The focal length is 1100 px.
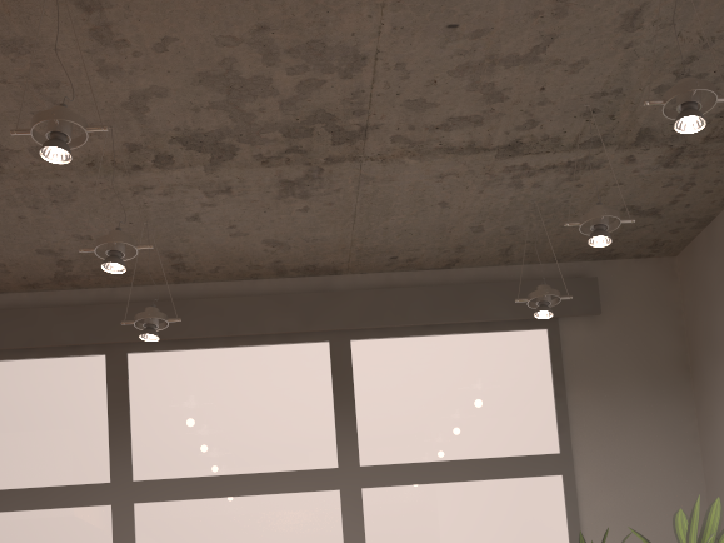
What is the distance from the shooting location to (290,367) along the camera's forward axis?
16.6ft

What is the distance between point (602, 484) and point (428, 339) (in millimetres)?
1036

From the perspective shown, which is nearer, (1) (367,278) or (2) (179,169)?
(2) (179,169)

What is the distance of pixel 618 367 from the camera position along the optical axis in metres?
5.14

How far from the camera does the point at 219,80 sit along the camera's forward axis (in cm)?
340

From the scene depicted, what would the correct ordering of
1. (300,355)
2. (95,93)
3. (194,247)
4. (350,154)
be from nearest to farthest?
(95,93)
(350,154)
(194,247)
(300,355)

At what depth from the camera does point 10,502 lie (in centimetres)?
477

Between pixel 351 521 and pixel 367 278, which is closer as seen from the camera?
pixel 351 521

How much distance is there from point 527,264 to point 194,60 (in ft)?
7.94

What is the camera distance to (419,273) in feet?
17.1

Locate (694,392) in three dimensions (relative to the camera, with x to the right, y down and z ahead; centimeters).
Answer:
(154, 56, 511)

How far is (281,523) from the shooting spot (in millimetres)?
4813

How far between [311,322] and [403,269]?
19.6 inches

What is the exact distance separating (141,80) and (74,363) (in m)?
2.01

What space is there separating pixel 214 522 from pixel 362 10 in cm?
255

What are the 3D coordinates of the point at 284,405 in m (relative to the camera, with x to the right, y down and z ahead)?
(-0.35, 0.61, 4.99)

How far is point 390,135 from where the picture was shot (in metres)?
3.84

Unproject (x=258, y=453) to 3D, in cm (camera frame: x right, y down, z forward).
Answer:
(-47, 81, 491)

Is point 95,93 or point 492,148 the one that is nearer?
point 95,93

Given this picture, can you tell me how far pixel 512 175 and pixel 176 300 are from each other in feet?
5.57

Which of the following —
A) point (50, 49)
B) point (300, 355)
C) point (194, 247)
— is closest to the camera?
point (50, 49)

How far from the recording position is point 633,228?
4904 mm

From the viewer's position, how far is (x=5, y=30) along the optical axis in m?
3.05
